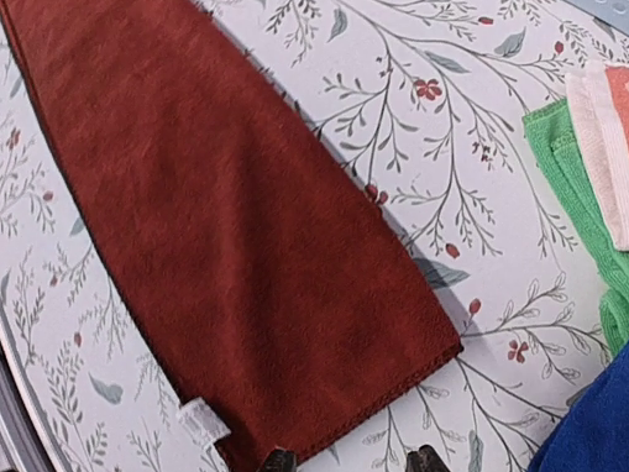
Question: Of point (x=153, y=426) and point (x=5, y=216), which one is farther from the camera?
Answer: Point (x=5, y=216).

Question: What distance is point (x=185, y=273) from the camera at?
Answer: About 8.8 inches.

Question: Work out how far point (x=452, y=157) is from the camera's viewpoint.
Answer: About 8.5 inches.

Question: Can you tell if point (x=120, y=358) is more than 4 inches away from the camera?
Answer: Yes.

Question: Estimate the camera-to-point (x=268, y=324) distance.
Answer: About 8.3 inches.

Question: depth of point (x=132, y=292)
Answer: About 9.0 inches.

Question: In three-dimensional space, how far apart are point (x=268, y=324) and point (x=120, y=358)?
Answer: About 3.9 inches.

